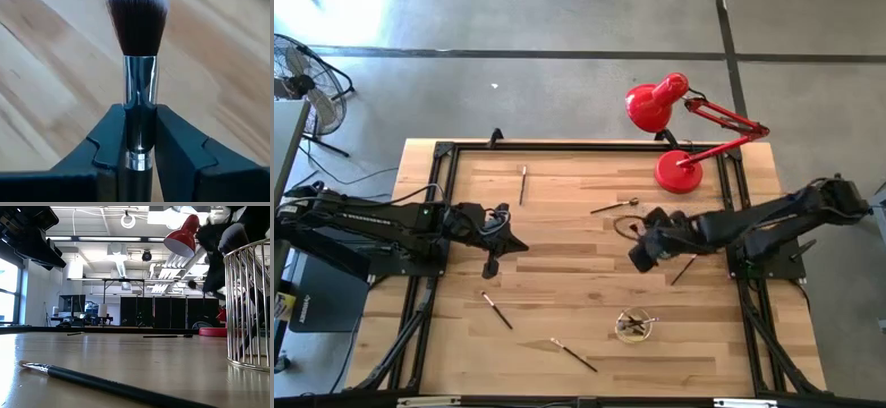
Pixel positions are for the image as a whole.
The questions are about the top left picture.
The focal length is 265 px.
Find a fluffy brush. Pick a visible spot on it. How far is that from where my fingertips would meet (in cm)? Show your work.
Where the fingertips would meet: pixel (142, 114), depth ~ 10.9 cm
Fluffy brush: pixel (137, 36), depth ~ 8.8 cm
Ahead = object depth - fingertip depth = 8.8 - 10.9 = -2.1 cm
Right of the fingertips ~ -0.4 cm
Down from the fingertips ~ -2.9 cm
Straight-line distance = sqrt(ahead**2 + right**2 + down**2) = sqrt((-2.1)**2 + (-0.4)**2 + (-2.9)**2) = 3.6 cm
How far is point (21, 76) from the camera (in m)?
0.235
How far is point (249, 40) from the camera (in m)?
0.209
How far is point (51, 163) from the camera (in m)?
0.212
